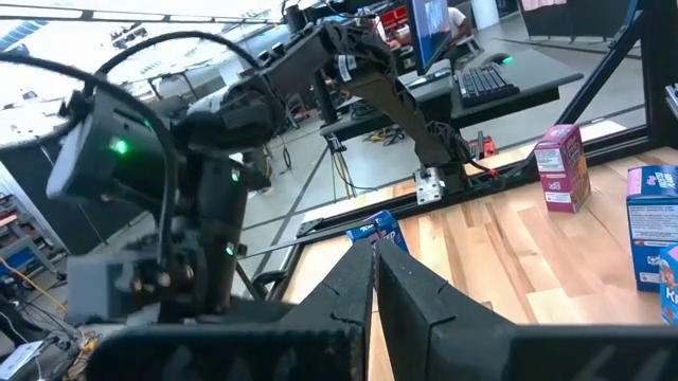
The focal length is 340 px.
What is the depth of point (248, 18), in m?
4.748
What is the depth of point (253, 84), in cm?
29.8
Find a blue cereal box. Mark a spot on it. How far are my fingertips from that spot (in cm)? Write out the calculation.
Where the fingertips would meet: at (373, 253), depth ≈ 11.0 cm
Blue cereal box: at (650, 180), depth ≈ 35.2 cm
Forward = object depth − fingertip depth = 35.2 − 11.0 = 24.2 cm
Right of the fingertips ≈ 31.1 cm
Down from the fingertips ≈ -3.3 cm
Total distance = √(forward² + right² + down²) = √(24.2² + 31.1² + (-3.3)²) = 39.5 cm
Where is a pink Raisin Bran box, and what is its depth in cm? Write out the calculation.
Pixel: (558, 149)
Edges: (554, 126), (570, 212)
Apparent size = √((570 − 554)² + (212 − 126)²) = 87 px
Physical size ≈ 14.0 cm
Distance from the camera = focal length × physical size / apparent size = 340 × 14.0 / 87 = 54.7 cm
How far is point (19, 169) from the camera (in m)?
4.326
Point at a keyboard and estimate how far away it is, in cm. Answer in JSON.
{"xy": [485, 86], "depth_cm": 106.5}
